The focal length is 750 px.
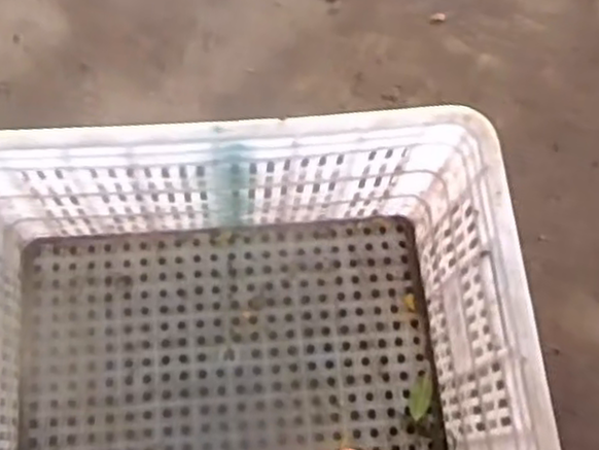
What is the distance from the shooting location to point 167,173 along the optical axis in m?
0.742

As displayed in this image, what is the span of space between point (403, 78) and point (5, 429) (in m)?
0.666

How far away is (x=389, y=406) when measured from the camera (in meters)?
0.882

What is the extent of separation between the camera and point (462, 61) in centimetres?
105.2

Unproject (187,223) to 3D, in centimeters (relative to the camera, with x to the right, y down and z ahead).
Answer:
(-13.5, -0.2, 89.3)

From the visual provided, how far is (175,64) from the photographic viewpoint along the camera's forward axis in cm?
100.6

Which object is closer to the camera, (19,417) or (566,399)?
(19,417)

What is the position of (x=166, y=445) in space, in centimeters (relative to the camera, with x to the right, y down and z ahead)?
(-15.1, 24.8, 84.6)

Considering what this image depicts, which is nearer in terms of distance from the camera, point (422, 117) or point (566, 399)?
point (422, 117)

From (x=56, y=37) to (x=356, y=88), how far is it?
418 mm

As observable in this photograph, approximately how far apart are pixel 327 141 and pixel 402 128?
74mm

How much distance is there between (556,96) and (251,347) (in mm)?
543

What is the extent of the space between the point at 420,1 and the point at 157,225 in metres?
0.505

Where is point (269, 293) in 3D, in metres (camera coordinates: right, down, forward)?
(-0.038, 0.083, 0.911)

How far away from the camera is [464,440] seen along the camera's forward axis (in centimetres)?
81.0

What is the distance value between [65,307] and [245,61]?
40.2 cm

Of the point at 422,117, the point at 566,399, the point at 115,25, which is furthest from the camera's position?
the point at 115,25

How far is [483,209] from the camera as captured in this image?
2.314ft

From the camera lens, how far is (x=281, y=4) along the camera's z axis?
103.2 centimetres

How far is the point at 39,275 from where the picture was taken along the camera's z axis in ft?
2.928

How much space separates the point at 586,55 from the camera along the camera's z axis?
41.66 inches

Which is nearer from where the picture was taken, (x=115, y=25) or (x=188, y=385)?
(x=188, y=385)

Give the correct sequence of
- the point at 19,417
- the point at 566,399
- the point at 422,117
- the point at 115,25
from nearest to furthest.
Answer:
1. the point at 422,117
2. the point at 19,417
3. the point at 566,399
4. the point at 115,25
